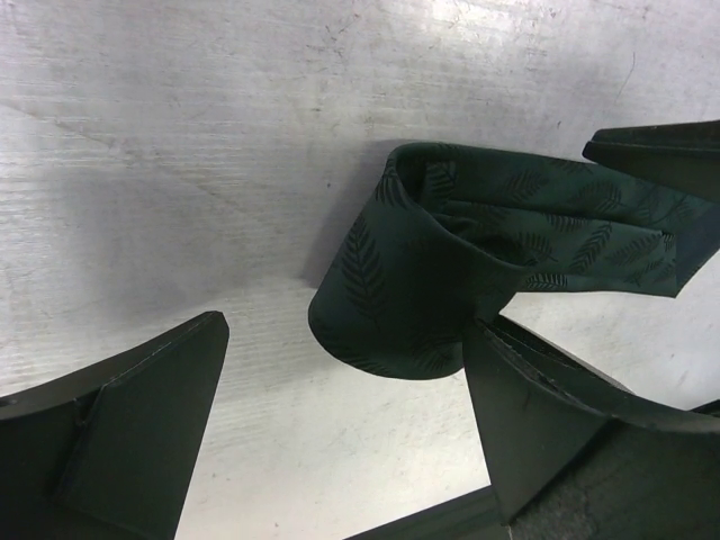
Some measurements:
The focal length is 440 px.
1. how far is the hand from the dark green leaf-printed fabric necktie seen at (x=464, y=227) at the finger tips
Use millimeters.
The dark green leaf-printed fabric necktie seen at (x=464, y=227) is 68 mm away.
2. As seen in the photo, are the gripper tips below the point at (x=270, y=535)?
No.
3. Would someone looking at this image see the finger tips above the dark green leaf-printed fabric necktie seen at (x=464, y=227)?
No.
